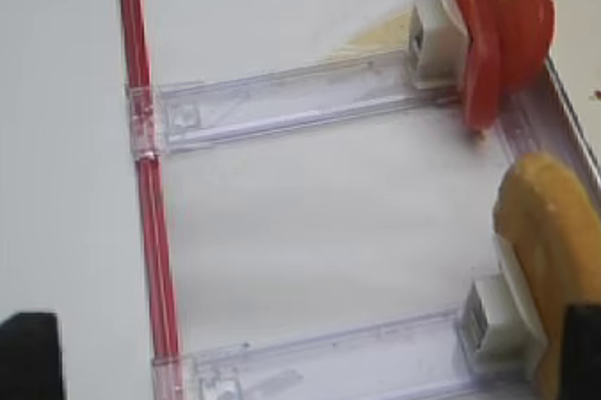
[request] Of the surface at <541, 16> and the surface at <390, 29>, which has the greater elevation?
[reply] the surface at <541, 16>
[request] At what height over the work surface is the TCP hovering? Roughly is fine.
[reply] 211 millimeters
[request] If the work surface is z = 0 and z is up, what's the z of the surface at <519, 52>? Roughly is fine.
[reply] 44 millimeters
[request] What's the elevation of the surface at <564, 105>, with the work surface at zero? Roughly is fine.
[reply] 15 millimeters
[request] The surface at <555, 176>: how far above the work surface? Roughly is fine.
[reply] 92 millimeters
